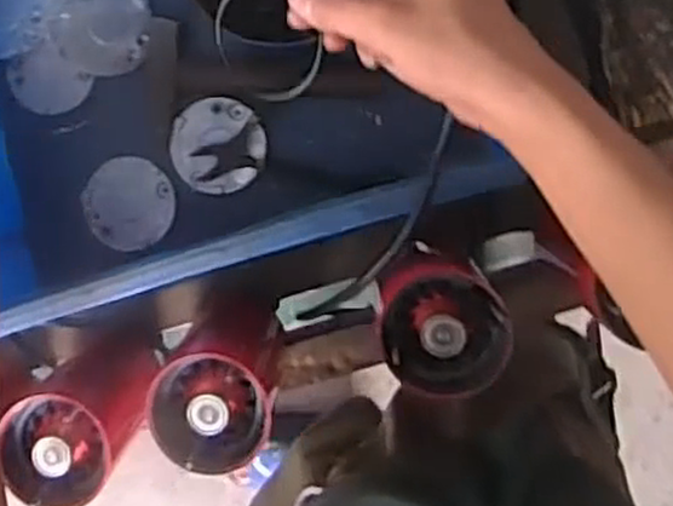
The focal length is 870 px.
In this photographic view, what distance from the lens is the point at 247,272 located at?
2.368 feet

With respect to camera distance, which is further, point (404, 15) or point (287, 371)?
point (287, 371)

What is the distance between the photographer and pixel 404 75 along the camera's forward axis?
1.364ft

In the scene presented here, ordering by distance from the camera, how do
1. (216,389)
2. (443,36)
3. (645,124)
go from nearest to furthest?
1. (443,36)
2. (216,389)
3. (645,124)

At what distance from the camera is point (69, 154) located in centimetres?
69.7

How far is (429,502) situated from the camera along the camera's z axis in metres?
0.572

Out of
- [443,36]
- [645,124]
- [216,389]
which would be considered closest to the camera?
[443,36]

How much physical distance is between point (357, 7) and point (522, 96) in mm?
88

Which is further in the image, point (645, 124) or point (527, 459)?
point (645, 124)

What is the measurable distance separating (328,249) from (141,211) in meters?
0.154

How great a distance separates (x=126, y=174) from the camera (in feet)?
2.244

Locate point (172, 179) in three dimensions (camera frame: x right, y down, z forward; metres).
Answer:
(-0.132, -0.059, 0.685)

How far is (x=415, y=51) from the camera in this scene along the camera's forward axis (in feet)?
1.324

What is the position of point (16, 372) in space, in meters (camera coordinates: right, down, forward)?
(-0.259, 0.097, 0.690)

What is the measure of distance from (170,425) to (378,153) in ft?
0.894

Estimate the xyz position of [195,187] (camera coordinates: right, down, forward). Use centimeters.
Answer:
(-11.2, -5.2, 67.9)

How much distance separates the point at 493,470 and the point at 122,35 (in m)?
0.410

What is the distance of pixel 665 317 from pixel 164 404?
12.06 inches

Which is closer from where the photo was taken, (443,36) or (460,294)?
(443,36)

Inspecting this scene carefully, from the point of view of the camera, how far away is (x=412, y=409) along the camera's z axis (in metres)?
0.720

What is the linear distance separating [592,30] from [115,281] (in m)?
0.402

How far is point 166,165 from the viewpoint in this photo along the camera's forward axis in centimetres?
68.0

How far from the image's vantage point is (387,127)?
691 mm
